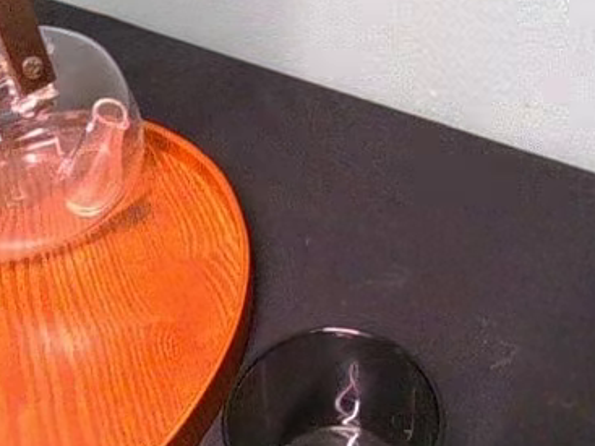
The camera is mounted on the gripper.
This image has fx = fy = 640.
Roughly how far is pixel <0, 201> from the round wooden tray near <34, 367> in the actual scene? 3.1 inches.
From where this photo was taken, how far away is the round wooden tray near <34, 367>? 10.7 inches.
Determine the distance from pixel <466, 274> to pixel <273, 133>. 6.5 inches.
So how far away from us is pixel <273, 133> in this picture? 16.2 inches.
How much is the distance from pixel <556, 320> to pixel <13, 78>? 10.0 inches.
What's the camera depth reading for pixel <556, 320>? 10.8 inches.
